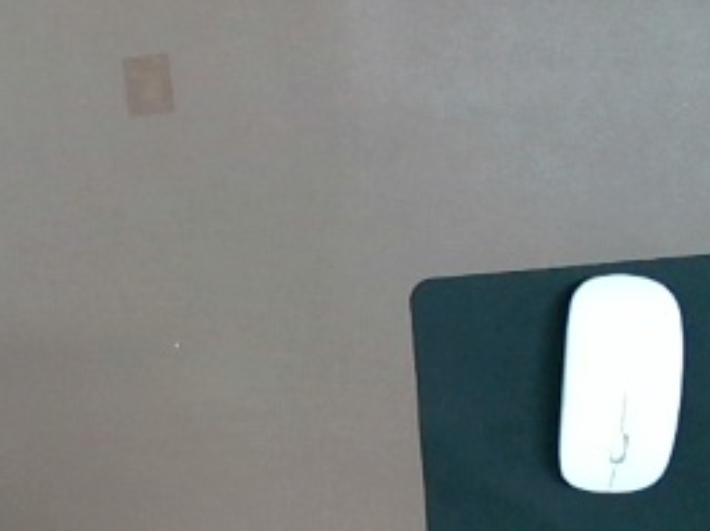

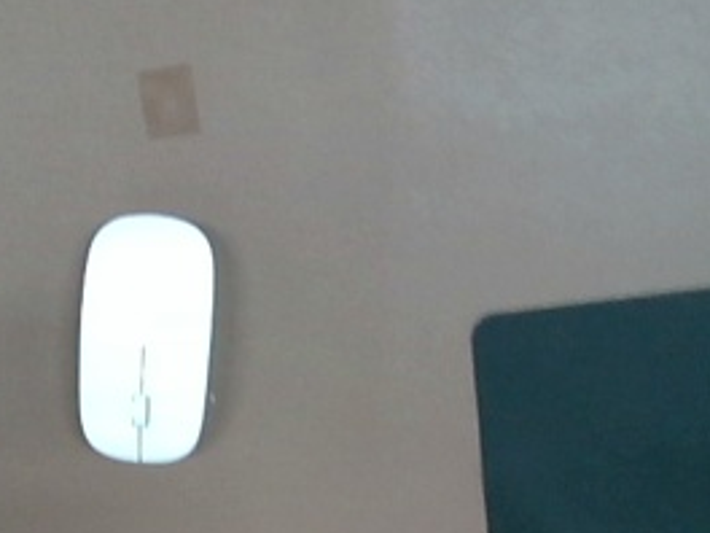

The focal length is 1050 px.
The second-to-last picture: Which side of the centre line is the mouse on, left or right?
Right
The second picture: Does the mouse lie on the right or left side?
Left
